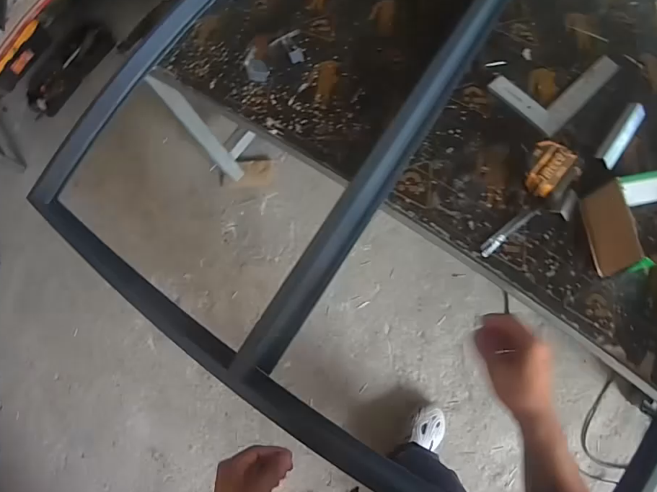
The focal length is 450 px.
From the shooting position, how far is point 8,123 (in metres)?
1.981

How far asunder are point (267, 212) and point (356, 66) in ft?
2.745

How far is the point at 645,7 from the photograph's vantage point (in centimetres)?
65.4

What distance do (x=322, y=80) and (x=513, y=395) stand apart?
58.3 centimetres

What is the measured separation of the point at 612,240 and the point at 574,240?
0.207 ft

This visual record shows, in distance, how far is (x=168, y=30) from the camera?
0.846 m

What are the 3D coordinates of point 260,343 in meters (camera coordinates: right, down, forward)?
(-0.092, 0.132, 0.589)

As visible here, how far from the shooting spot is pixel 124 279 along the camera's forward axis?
0.664 metres

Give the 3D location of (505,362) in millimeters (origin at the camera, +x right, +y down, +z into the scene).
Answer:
(187, 122, 432)

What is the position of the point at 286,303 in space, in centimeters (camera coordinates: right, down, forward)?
(-5.7, 7.8, 60.0)

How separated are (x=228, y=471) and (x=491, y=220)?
1.566ft

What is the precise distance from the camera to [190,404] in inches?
54.14

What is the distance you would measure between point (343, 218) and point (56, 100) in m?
1.979

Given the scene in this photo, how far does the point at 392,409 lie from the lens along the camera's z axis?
1.275m

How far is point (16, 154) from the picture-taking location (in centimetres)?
183.8

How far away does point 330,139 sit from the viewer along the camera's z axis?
702 mm

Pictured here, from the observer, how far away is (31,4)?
1.334 meters
